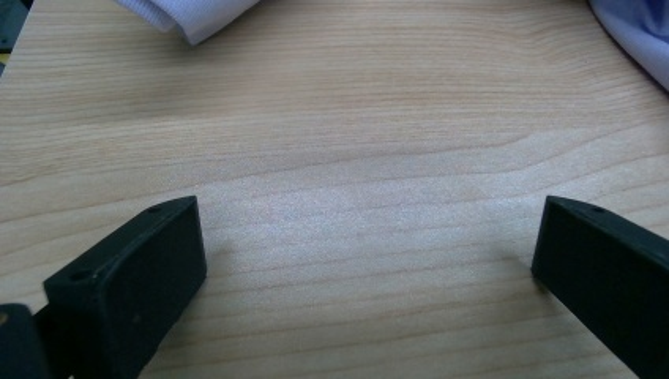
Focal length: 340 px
What depth does the camera see the surface at 18,116 at? In centimeters, please. Roughly is fine.
12
what is distance between the surface at 311,280 and the surface at 21,87
In centimeters, please. Roughly is fine.
13
For this image, determine the depth of the surface at 646,354. In centimeters, please. Roughly is fine.
6
The surface at 365,183 and the surface at 452,24: which one is nearer to the camera?
surface at 365,183
Find the real distance, not the image one, between the surface at 18,116 and the surface at 646,354. In centimeters, please. Roughly is fine.
19
Tell me how far into the scene the surface at 311,280 sits, measured from the camera. In centimeters, please. Roughly is fine.
10
